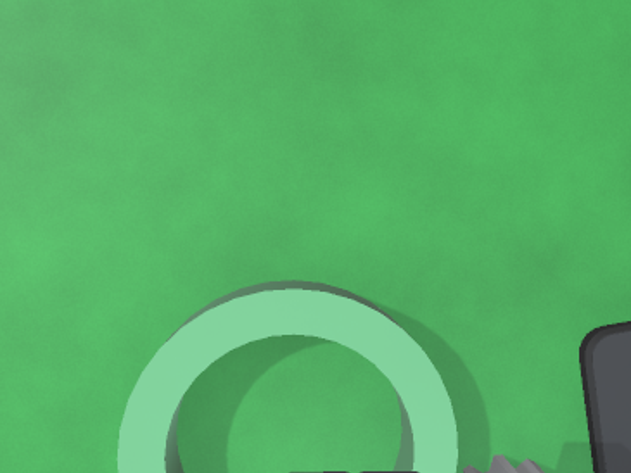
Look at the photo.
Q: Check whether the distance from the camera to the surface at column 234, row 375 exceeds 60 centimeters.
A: No.
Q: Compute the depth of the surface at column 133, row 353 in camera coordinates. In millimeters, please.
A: That's 236 millimeters.
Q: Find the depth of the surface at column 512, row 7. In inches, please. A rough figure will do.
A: It's roughly 9 inches from the lens.
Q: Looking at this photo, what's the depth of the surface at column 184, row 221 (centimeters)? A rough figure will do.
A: 23 centimeters from the camera.
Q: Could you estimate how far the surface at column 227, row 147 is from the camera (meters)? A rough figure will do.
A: Around 0.23 meters.
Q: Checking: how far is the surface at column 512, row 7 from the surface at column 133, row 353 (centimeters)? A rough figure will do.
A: It comes to 17 centimeters.
